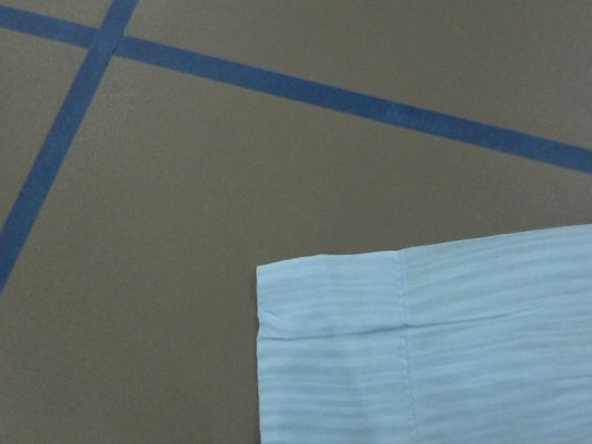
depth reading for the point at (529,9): 8.2 in
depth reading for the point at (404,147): 7.4 in
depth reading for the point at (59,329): 6.7 in
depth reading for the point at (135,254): 7.0 in
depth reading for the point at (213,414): 6.4 in
